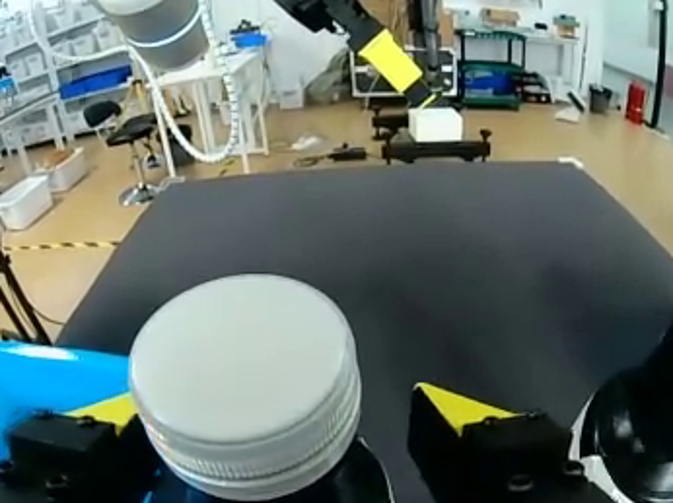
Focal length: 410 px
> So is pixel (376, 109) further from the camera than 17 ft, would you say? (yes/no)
No
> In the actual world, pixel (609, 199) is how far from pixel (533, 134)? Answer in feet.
~9.1 ft
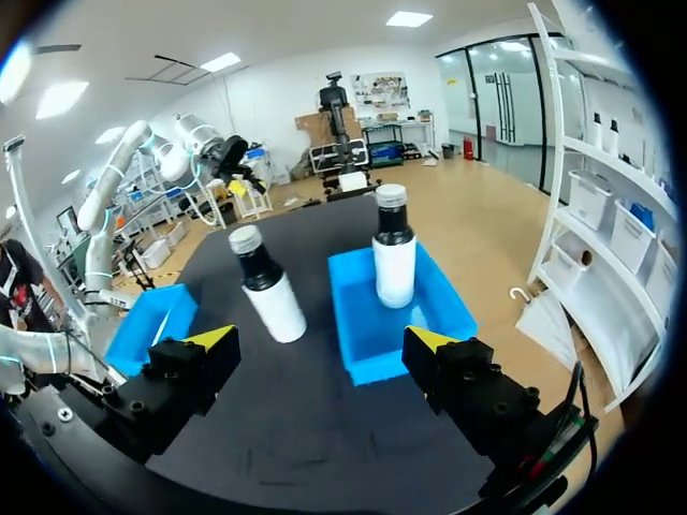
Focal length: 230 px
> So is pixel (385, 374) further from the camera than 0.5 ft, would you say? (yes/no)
Yes
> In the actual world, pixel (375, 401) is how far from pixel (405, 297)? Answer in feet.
~0.6 ft
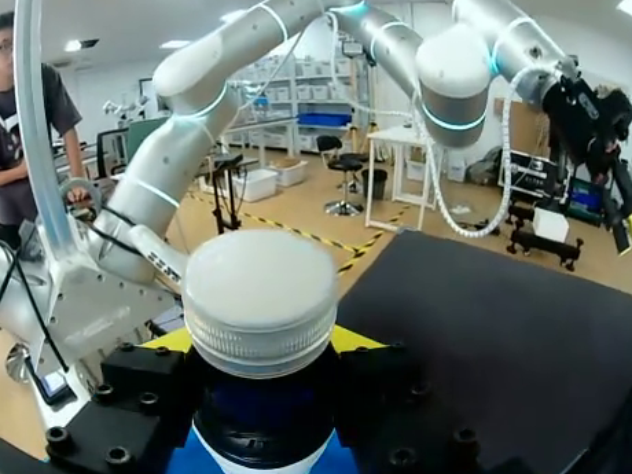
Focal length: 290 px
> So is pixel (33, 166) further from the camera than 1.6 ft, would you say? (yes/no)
No
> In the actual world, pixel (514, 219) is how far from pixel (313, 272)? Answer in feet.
~9.5 ft
